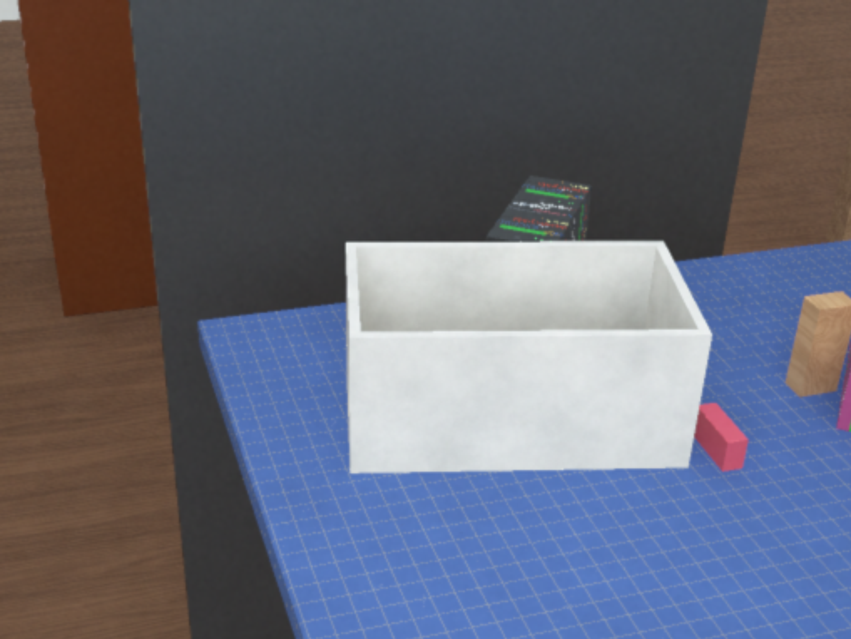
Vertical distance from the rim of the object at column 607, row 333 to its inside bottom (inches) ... 4.6
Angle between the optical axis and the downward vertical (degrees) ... 61
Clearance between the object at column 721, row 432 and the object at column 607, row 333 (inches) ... 0.6
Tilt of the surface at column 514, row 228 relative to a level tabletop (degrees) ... 0
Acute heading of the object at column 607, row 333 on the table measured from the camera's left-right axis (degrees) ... 4
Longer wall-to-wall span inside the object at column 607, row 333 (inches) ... 10.2
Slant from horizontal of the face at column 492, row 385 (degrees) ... 90
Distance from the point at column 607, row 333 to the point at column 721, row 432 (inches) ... 5.6
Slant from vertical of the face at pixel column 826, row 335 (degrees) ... 0
